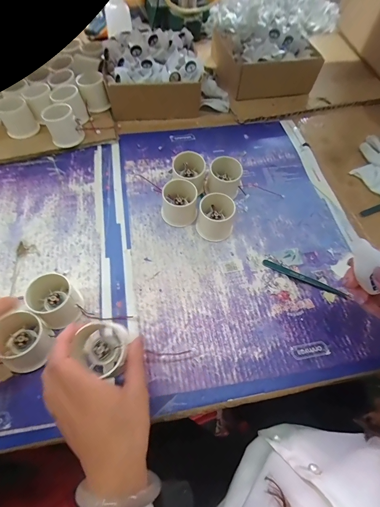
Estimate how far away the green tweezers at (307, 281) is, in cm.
38.4
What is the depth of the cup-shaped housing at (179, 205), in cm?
41.8
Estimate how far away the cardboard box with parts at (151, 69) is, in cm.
54.5
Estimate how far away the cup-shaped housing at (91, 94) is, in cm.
53.1
